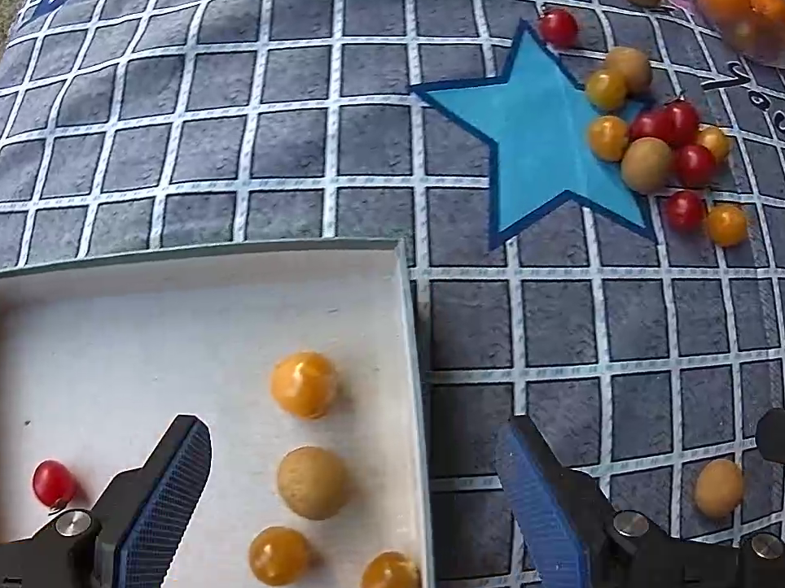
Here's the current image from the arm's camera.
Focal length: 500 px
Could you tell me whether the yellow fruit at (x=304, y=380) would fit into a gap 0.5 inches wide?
No
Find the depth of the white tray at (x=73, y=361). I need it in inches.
8.0 inches
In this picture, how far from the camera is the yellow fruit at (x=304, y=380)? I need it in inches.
7.0 inches
